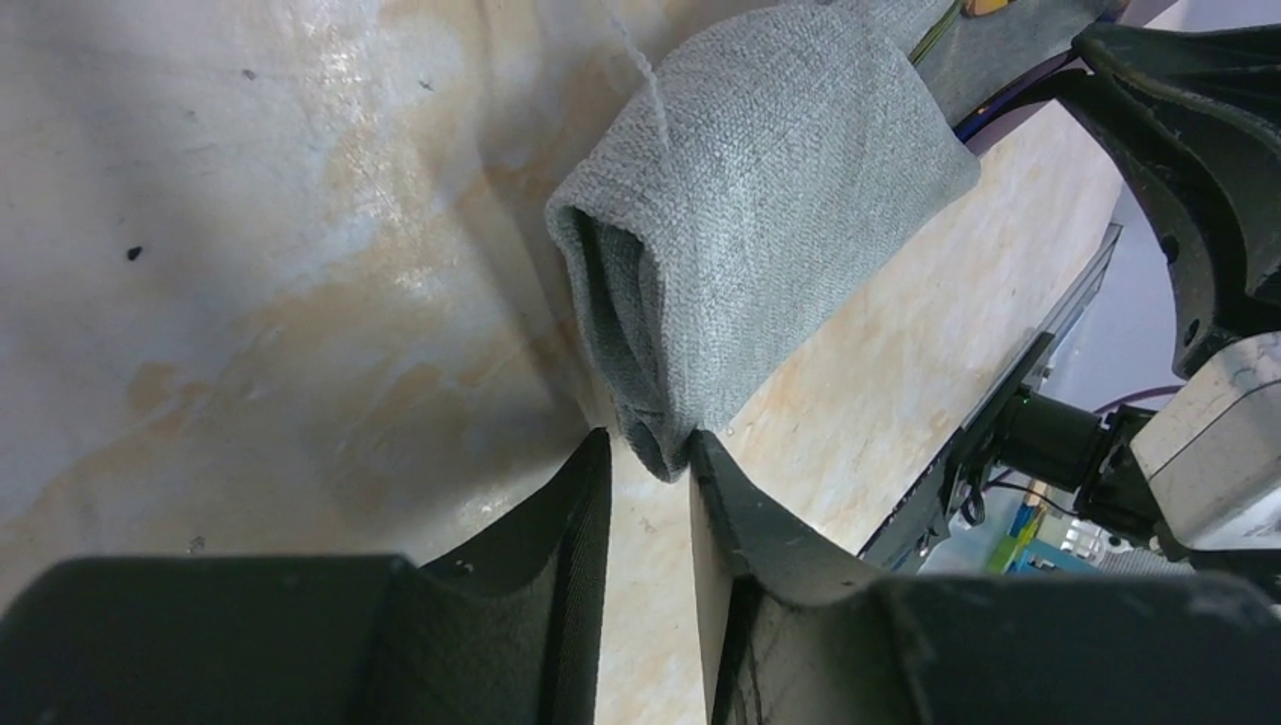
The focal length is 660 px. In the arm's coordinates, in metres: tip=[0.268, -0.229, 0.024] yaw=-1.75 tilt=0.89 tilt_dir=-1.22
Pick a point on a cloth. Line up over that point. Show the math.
Cloth: at (754, 189)
Where the gripper would land: (651, 447)
Offset right in the image ≈ 0.000 m
Offset up in the image ≈ 0.062 m
Image right, in the arm's axes = (cos(yaw), sin(yaw)) = (cos(-1.75), sin(-1.75)) = (-0.178, -0.984)
Image up, in the arm's axes = (-sin(yaw), cos(yaw)) = (0.984, -0.178)
Move = offset right × image right + offset up × image up = 0.000 × (-0.178, -0.984) + 0.062 × (0.984, -0.178) = (0.061, -0.011) m
New position = tip + move = (0.268, -0.229) + (0.061, -0.011) = (0.329, -0.240) m
Distance to move = √(0.061² + (-0.011)²) = 0.062 m
Lined up before moving (within 0.02 m)? 0.062 ≥ 0.02, so no
